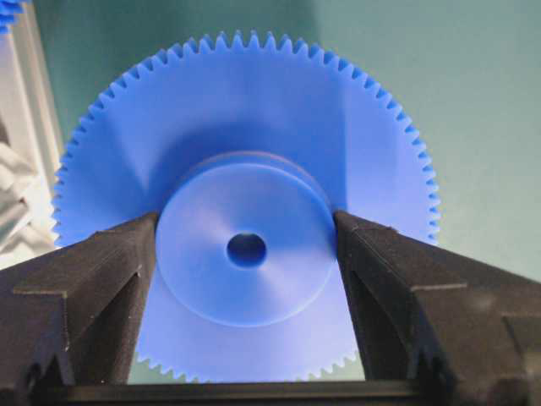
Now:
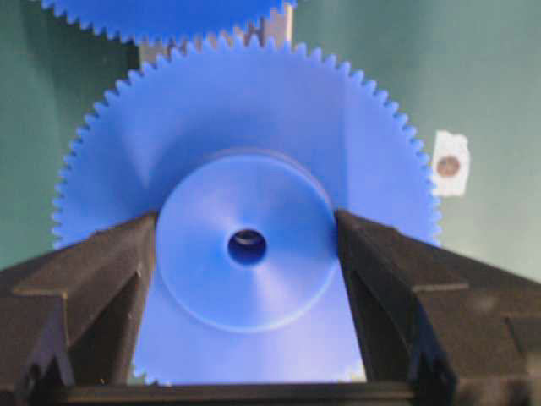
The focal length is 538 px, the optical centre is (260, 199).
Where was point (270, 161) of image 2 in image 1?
moved
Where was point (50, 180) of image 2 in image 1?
out of view
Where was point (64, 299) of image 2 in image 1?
on the gripper
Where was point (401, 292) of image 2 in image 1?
on the gripper
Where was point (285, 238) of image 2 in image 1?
moved
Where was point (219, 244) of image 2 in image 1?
moved
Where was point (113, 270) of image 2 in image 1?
on the gripper
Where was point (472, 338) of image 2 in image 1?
on the gripper
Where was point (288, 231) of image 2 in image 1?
moved
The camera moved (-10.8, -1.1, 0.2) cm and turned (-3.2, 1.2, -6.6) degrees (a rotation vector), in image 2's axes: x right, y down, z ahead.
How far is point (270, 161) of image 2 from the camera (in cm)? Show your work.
Same point in image 1: it moved, so can't triangulate
Estimated depth ≈ 15.2 cm
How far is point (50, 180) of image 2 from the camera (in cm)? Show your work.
Same point in image 1: out of view, so can't triangulate
Estimated depth ≈ 27.2 cm
